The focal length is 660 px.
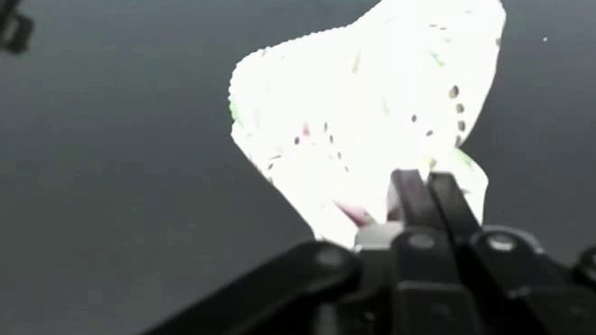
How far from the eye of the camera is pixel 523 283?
112mm

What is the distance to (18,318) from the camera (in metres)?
0.58

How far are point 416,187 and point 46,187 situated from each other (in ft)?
1.51

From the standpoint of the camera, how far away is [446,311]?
9.9 cm

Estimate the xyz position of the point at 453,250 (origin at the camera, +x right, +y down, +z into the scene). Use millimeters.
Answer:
(32, 17, 135)

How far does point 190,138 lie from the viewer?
1.685 ft

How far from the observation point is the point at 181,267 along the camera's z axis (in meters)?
0.54

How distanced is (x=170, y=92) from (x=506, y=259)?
16.38 inches

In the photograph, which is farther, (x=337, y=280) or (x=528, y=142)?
(x=528, y=142)

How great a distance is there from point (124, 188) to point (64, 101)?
0.09 meters

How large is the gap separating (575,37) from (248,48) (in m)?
0.23

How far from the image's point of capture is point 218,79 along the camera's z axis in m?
0.50

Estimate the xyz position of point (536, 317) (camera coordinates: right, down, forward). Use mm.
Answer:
(36, 22, 99)

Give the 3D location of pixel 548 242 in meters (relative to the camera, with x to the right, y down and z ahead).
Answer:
(0.181, 0.053, 0.474)

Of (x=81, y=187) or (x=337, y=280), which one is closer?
(x=337, y=280)

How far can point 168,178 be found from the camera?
52.5cm

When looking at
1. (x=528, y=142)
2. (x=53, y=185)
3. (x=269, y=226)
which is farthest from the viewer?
(x=53, y=185)

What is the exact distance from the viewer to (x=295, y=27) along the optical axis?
478mm

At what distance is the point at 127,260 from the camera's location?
1.801ft

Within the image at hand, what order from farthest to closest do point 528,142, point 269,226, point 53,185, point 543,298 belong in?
point 53,185 > point 269,226 > point 528,142 > point 543,298

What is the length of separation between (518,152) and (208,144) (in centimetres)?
23.0

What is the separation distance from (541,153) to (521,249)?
0.36m

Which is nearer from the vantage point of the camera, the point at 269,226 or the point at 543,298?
the point at 543,298
